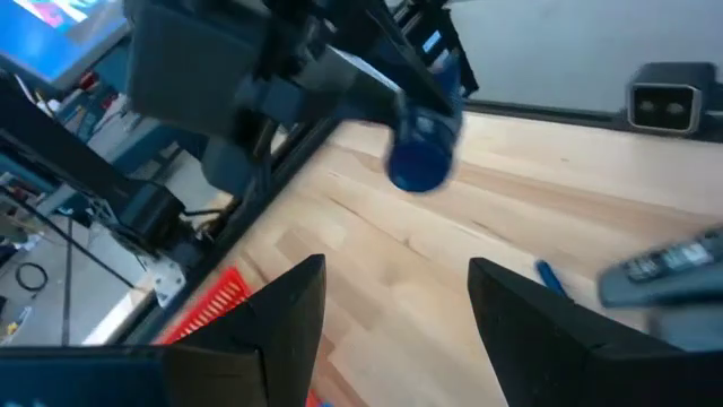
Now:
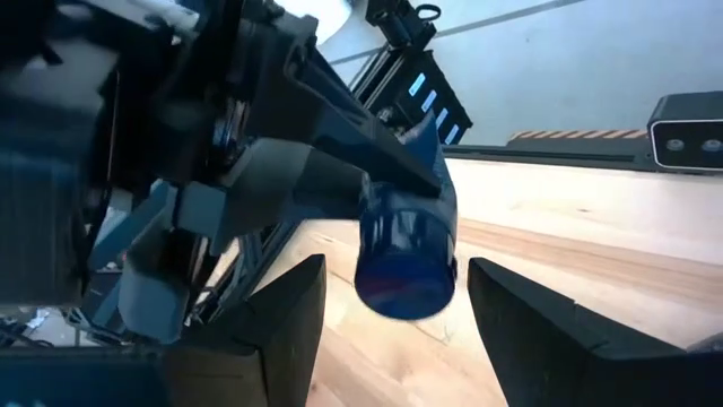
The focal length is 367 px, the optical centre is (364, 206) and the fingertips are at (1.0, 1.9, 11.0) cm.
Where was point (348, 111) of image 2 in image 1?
[395, 41]
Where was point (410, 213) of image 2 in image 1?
[429, 120]
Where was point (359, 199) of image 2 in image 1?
[393, 106]
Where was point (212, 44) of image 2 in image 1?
out of view
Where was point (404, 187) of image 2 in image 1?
[427, 104]
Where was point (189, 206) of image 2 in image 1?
[271, 95]
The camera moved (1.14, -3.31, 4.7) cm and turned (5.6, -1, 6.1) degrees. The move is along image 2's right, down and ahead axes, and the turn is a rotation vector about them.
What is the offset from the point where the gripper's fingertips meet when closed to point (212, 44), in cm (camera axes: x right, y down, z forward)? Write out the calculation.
In image 1: out of view, so can't triangulate
Estimated depth ≈ 10.8 cm
Right of the camera = (x - centre x) · depth / focal length = (212 - 364) · 10.8 / 367 = -4.5 cm
Down from the camera = (y - centre y) · depth / focal length = (44 - 206) · 10.8 / 367 = -4.8 cm
From the fingertips = (right, down, depth) - fingertips = (-4.5, -4.8, 10.8) - (1.0, 1.9, 11.0) = (-5.5, -6.7, -0.2) cm
Between the fingers? no
